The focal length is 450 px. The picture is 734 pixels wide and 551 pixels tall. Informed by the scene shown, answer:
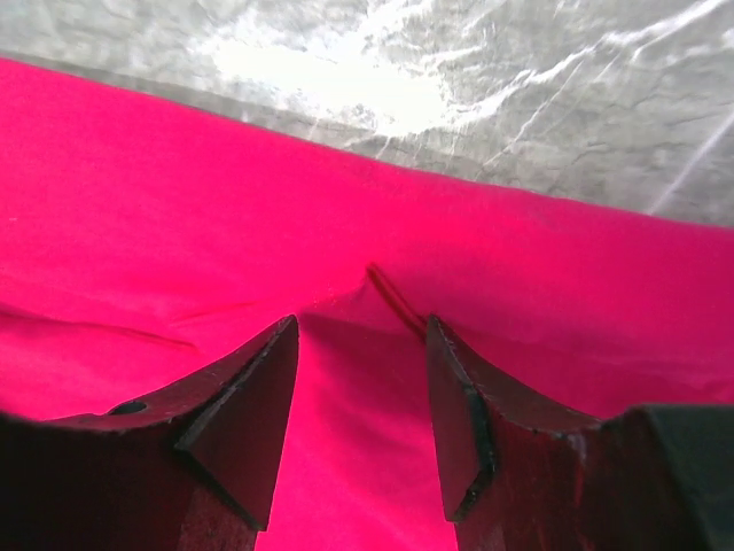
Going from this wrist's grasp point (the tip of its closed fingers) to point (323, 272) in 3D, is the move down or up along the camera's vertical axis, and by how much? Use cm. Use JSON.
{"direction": "up", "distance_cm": 1.9}

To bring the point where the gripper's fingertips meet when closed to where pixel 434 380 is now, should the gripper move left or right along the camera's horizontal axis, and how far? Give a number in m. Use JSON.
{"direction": "right", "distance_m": 0.021}

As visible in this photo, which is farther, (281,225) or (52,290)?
(52,290)

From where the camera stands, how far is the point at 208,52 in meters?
0.16

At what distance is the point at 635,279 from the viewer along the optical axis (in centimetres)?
13.2

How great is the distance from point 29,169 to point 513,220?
0.648 ft

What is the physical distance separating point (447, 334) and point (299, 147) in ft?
0.26

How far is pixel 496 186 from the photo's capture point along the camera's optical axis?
141 millimetres

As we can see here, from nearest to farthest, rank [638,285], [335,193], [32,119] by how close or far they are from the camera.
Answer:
[638,285] < [335,193] < [32,119]

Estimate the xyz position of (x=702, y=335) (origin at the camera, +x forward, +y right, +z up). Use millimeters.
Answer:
(131, 96, -18)

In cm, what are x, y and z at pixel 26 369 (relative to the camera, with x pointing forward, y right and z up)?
(21.4, -16.7, -4.6)

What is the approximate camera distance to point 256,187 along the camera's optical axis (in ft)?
0.52

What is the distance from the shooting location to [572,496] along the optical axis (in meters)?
0.04

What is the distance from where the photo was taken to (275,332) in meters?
0.13

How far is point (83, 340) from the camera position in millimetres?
203

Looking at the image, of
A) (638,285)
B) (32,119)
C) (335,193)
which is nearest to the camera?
(638,285)

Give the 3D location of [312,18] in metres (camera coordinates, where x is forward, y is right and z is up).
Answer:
(0.150, -0.021, 0.085)

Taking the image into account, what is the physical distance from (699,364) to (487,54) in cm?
11.4

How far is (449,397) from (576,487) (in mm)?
55

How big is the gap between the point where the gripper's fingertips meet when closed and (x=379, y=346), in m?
0.02

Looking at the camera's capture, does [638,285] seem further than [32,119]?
No

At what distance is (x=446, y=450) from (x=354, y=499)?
0.312 ft

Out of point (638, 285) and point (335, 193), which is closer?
point (638, 285)

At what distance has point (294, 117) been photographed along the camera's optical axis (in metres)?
0.16

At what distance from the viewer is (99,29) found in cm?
17.3

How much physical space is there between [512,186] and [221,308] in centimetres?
11.7

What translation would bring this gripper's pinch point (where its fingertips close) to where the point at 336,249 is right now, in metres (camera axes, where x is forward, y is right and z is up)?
(0.009, -0.009, 0.027)
